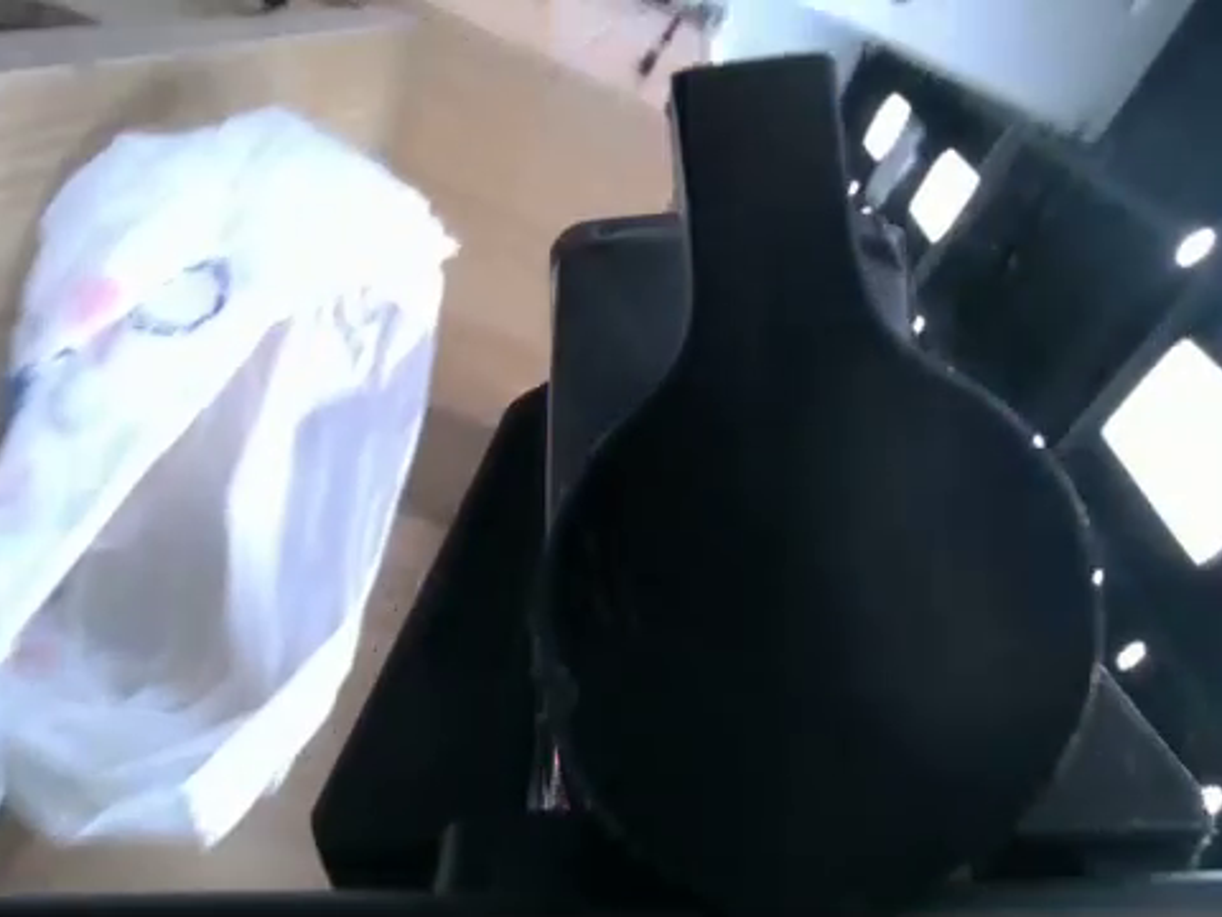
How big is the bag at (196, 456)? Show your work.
Actual size ≈ 32.3 cm
Edges: (97, 837), (286, 112)
Size in pixels = sqrt((286 - 97)^2 + (837 - 112)^2) = 749 px
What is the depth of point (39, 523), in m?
0.293
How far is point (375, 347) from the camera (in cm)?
49.2
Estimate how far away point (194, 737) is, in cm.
38.6
